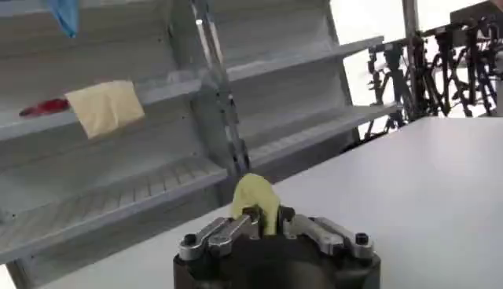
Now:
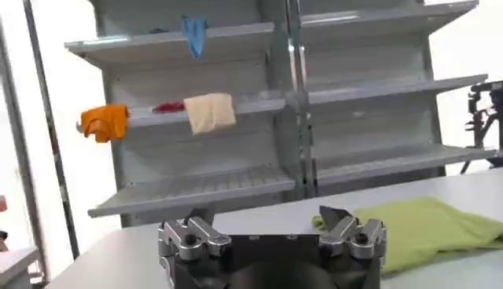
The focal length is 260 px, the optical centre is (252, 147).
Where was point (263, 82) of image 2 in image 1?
[171, 61]
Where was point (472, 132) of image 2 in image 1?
[374, 90]
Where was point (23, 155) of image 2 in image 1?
out of view
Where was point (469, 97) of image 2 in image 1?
[369, 59]
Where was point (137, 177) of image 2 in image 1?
[20, 206]
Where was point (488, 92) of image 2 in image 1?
[382, 53]
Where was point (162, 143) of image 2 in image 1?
[49, 154]
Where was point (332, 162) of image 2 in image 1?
[260, 141]
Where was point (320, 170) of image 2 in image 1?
[250, 151]
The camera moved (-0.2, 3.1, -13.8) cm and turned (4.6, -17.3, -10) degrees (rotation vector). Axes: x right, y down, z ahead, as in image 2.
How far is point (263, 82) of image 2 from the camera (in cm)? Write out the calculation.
In image 1: (171, 61)
Lens distortion: small
Corrected for the turn = (171, 61) rotated by (-4.6, 17.3, 10) degrees = (266, 81)
Disparity in x = 266 - 263 = 3 px, too small to triangulate
Depth by eye ≈ 152.1 cm
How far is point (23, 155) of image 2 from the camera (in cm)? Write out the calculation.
In image 1: out of view, so can't triangulate
Depth by eye ≈ 160.8 cm
